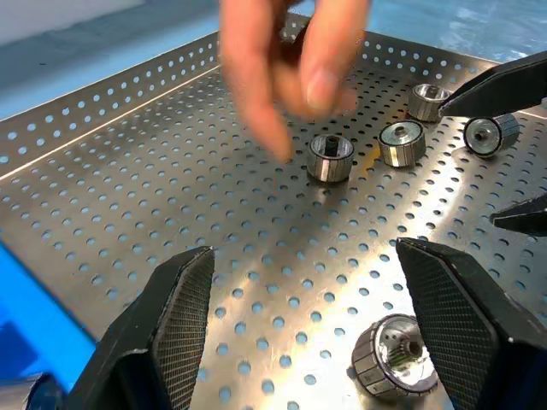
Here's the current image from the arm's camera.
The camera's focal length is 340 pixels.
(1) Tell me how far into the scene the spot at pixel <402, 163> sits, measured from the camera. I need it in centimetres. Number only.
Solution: 27.8
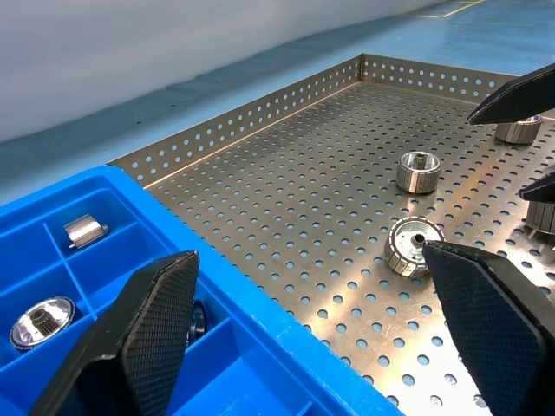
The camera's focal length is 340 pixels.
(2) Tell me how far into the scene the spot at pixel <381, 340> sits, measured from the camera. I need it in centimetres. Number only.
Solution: 20.6
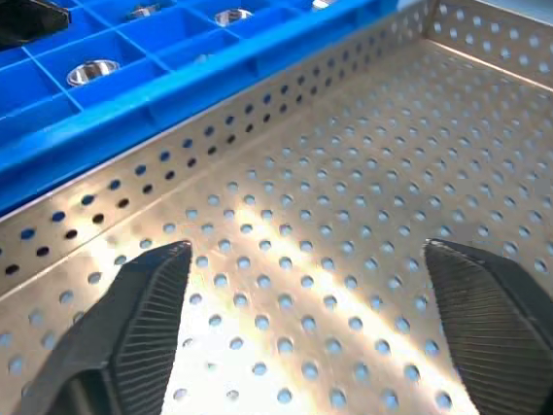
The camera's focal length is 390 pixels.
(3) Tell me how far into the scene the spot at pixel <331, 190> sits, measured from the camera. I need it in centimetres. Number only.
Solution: 25.3
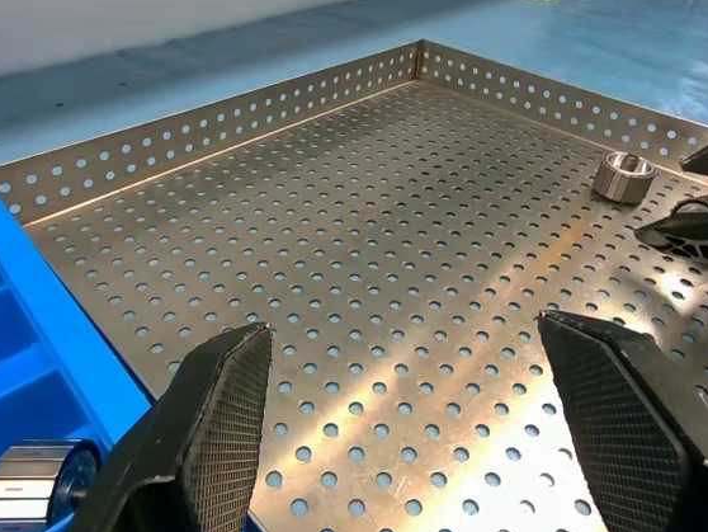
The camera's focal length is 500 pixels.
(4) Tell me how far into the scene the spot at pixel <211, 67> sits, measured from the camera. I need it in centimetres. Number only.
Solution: 53.3
